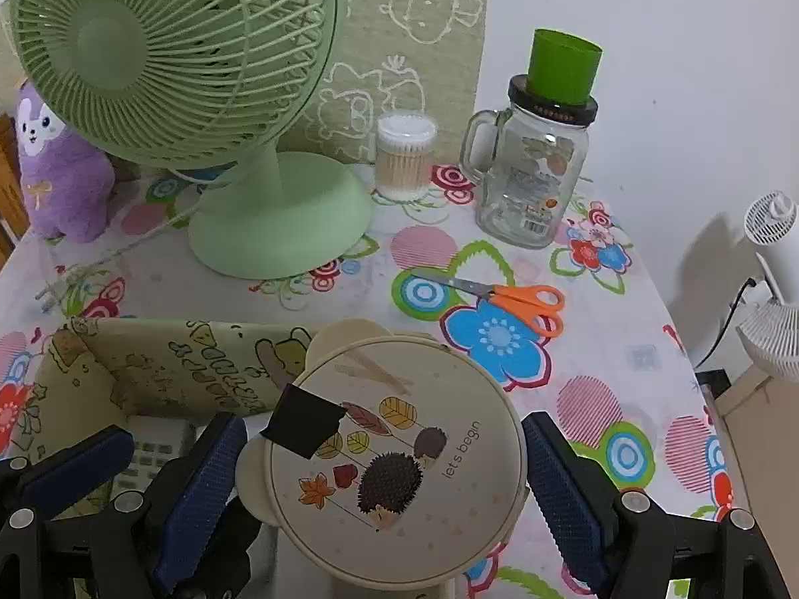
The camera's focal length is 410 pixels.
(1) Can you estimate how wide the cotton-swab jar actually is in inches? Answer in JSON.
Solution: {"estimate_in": 2.1}
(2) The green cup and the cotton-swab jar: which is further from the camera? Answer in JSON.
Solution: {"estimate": "cotton-swab jar"}
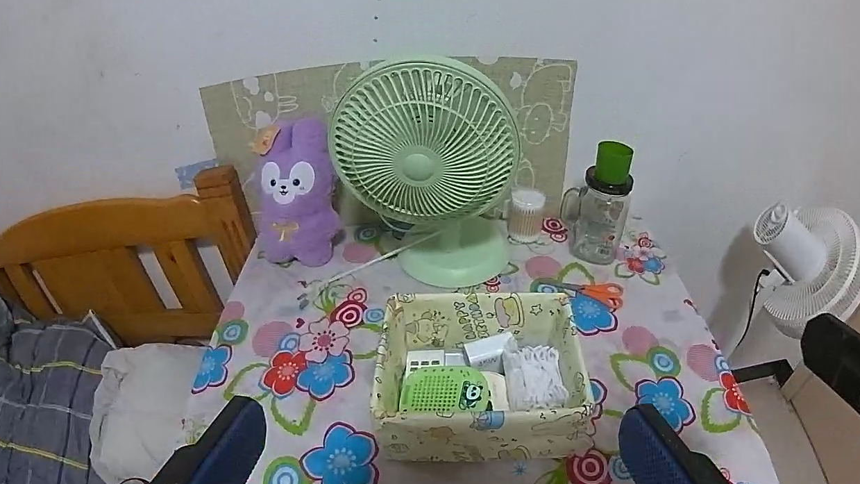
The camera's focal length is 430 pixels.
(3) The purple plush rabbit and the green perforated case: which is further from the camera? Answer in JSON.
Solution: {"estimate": "purple plush rabbit"}
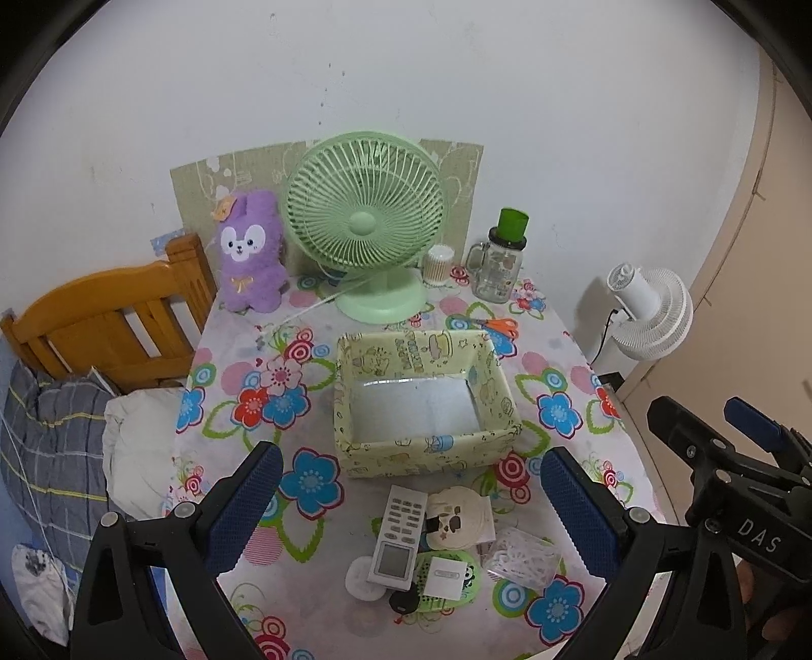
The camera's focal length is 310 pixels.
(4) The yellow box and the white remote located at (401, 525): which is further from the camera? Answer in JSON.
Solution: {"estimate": "yellow box"}
